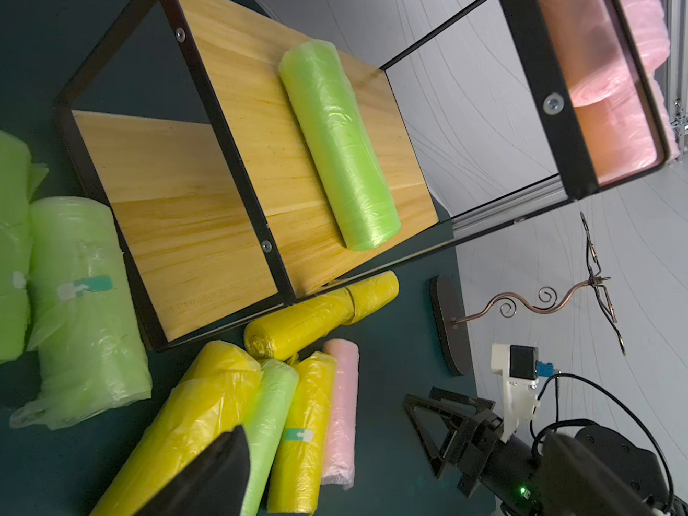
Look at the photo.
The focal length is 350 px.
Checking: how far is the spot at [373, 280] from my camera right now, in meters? 0.531 m
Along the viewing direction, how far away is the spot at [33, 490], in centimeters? 25.2 cm
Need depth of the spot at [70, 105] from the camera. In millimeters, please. 320 mm
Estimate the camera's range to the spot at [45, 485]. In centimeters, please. 25.7 cm
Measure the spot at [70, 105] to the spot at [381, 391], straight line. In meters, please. 0.468 m
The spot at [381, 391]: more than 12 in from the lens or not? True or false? true
